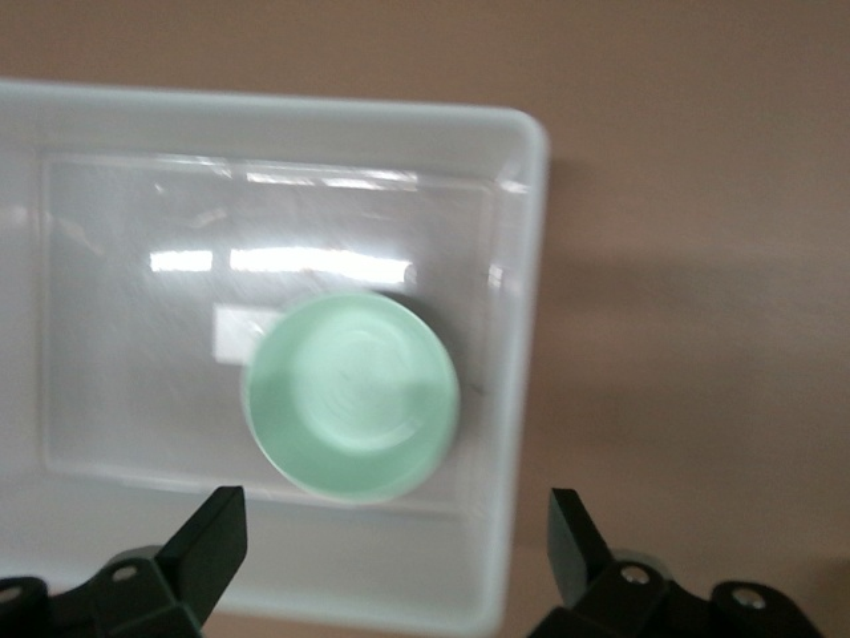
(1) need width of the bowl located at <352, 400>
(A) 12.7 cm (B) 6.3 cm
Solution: (A)
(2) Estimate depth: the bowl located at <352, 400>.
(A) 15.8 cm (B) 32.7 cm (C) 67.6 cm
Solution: (B)
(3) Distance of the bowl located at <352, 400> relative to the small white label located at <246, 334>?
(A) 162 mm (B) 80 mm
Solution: (B)
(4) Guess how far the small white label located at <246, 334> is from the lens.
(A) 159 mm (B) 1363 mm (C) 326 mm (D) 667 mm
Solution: (C)
